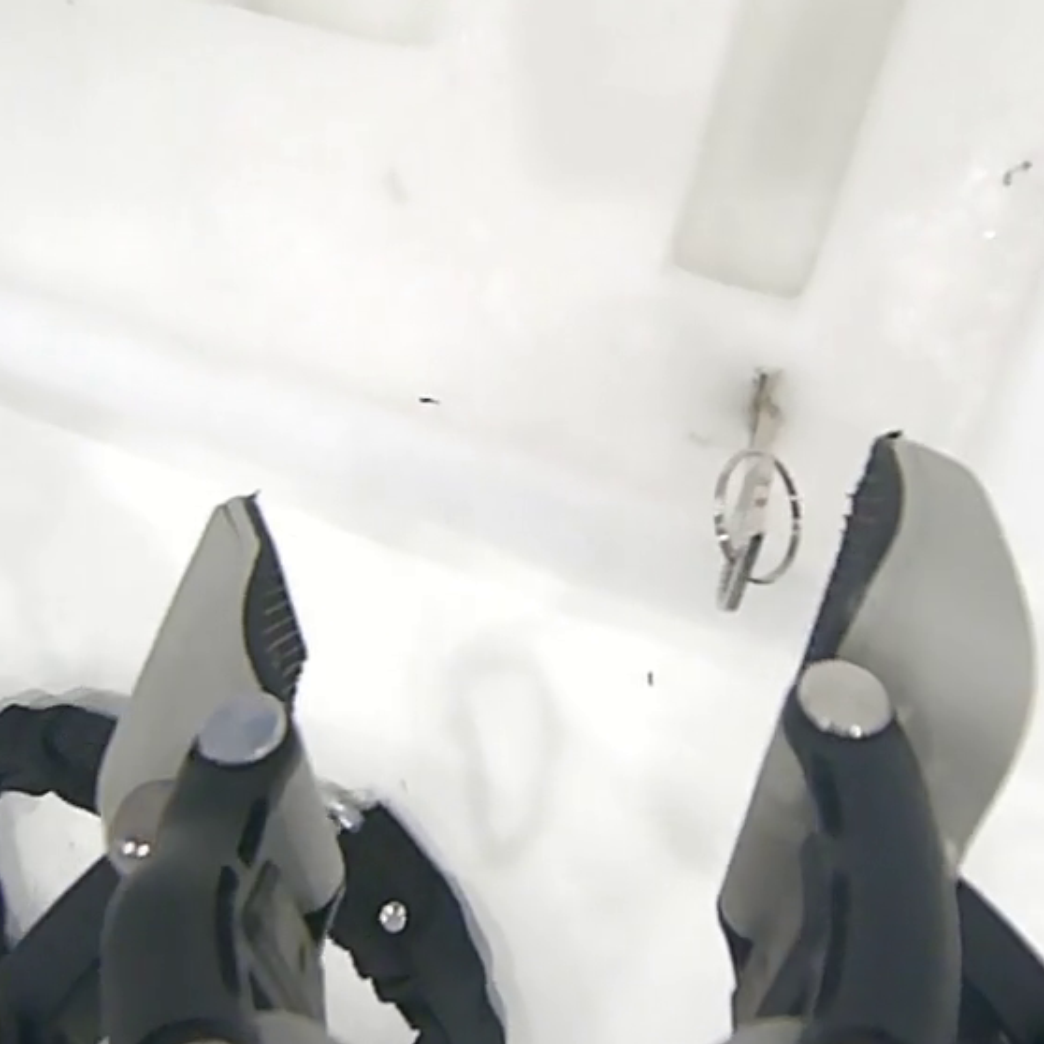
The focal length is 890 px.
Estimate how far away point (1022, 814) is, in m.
0.20
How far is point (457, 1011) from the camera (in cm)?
24.3
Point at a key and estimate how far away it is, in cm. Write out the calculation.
Position in the image: (751, 506)
Edges: (758, 371), (758, 586)
Size in the image = 586 - 371 = 215 px
Actual size ~ 3.9 cm
Depth = focal length * actual size / size in the image = 890 * 3.9 / 215 = 16.1 cm
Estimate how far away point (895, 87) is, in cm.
13.4
